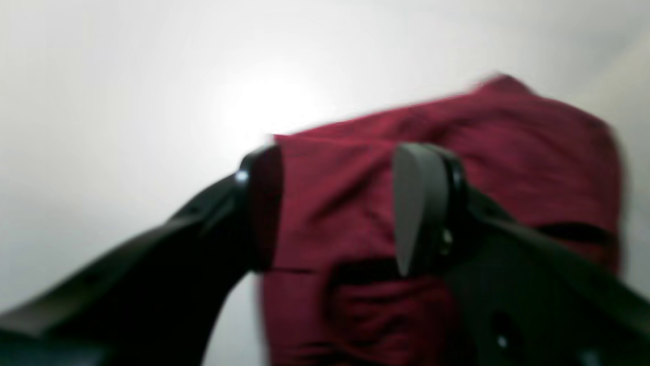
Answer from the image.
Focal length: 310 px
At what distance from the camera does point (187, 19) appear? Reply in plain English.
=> The depth at point (187, 19) is 27.6 cm.
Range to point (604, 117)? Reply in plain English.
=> The camera's distance to point (604, 117) comes out to 25.0 cm.
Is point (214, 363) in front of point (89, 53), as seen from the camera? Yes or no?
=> Yes
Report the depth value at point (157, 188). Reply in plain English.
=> In camera coordinates, point (157, 188) has a depth of 23.6 cm.
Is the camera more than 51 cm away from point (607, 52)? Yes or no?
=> No
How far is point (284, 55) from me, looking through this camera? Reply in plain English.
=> The estimated depth of point (284, 55) from the camera is 26.1 cm.
